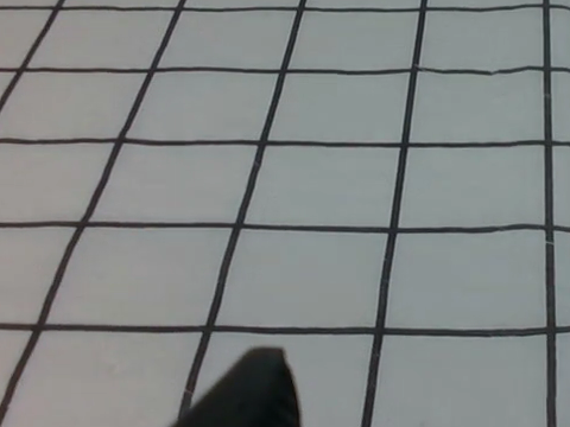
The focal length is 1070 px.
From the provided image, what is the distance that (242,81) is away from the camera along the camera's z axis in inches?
15.13

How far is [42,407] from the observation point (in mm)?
297

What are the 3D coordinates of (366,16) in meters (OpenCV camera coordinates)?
(0.030, -0.075, 0.403)

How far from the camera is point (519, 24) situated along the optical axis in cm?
38.8

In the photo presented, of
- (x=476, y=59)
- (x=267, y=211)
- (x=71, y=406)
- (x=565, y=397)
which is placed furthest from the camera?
(x=476, y=59)

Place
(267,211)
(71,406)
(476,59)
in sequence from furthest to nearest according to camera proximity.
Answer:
(476,59), (267,211), (71,406)

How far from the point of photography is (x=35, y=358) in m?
0.31

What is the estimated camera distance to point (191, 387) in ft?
0.96

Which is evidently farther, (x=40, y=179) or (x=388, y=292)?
(x=40, y=179)

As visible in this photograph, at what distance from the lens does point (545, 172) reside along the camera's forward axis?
33.1 cm

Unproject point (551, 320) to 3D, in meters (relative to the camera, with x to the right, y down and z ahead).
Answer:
(0.073, 0.030, 0.291)

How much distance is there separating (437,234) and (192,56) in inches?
5.03

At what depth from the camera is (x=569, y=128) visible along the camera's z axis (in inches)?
13.56

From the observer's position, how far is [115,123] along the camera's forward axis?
37.6 centimetres

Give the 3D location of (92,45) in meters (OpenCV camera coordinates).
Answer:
(-0.070, -0.062, 0.410)

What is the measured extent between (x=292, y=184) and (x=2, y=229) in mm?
87

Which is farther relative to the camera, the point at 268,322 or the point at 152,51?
the point at 152,51

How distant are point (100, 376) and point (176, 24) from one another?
0.16 metres

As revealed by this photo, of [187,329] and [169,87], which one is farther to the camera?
[169,87]

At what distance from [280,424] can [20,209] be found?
0.846 ft

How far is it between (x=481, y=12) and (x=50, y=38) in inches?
6.31

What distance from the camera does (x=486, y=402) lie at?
27.6cm

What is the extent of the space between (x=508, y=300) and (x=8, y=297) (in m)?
0.14
